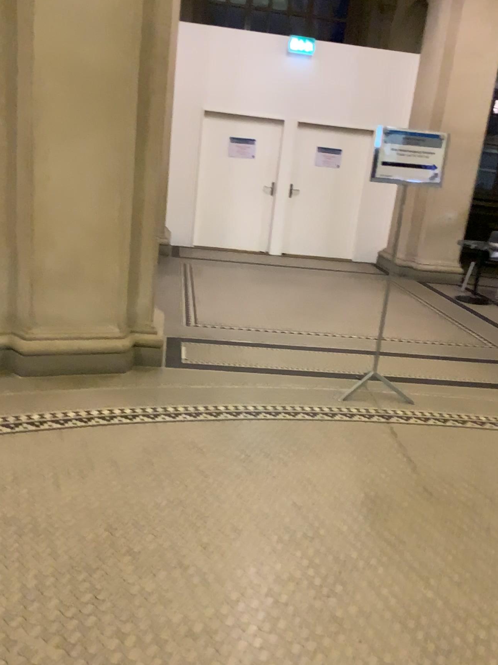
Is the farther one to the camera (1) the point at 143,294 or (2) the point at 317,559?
(1) the point at 143,294

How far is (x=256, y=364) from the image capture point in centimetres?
453

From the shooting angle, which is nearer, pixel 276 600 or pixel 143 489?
pixel 276 600

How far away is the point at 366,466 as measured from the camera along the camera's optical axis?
3.21 metres

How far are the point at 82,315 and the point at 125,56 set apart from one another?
1.61 metres

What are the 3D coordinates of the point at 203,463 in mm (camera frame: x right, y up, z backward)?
(-224, -652, -3063)

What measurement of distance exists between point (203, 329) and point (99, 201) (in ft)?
4.92

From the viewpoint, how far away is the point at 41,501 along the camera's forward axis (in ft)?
8.50

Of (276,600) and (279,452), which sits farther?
(279,452)

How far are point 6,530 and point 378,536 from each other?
1512 millimetres

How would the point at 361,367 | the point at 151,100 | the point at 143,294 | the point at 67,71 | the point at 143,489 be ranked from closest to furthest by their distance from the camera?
the point at 143,489 → the point at 67,71 → the point at 151,100 → the point at 143,294 → the point at 361,367

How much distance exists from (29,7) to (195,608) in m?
3.22

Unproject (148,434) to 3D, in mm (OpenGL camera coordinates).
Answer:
(-538, -548, -3305)

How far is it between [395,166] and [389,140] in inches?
6.5

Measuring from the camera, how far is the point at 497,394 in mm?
4496

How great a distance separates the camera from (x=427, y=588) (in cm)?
234

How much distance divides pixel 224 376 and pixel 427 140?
2.03 m

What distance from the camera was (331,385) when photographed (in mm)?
4299

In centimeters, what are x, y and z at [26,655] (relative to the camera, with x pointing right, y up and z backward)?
(-66, -96, -184)

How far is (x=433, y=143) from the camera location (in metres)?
3.81

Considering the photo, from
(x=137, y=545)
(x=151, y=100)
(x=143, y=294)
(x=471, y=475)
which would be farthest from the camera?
(x=143, y=294)

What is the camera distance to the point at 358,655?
6.49ft

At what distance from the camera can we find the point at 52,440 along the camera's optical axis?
3.11 metres
